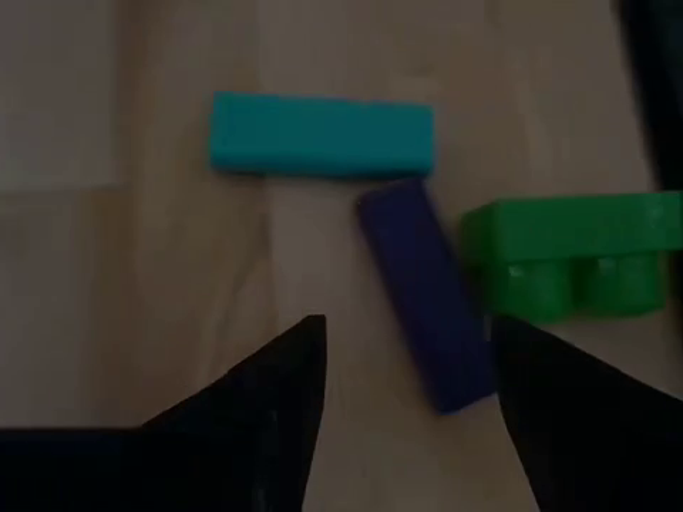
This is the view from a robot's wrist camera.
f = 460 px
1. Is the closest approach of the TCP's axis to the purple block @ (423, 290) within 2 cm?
Yes
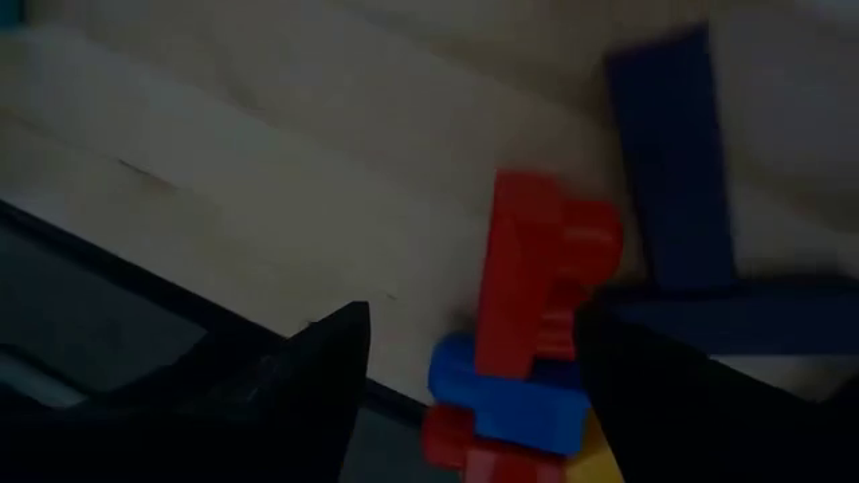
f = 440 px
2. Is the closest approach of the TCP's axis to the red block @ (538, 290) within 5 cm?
Yes
